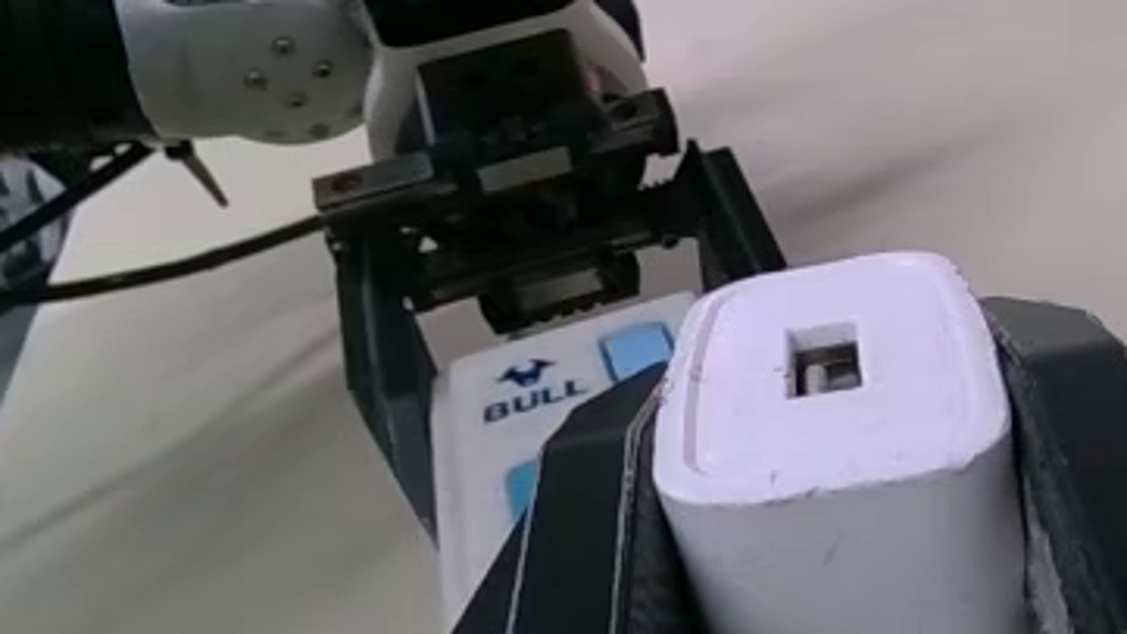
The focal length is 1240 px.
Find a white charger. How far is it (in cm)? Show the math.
Position in the image: (838, 482)
Endpoints: (714, 630), (1022, 582)
Size in pixels = √((1022 − 714)² + (630 − 582)²) = 312 px
Physical size ≈ 1.9 cm
Distance = focal length × physical size / size in pixels = 1240 × 1.9 / 312 = 7.6 cm
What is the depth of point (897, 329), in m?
0.086
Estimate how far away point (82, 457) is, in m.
0.355
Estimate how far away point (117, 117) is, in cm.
30.8
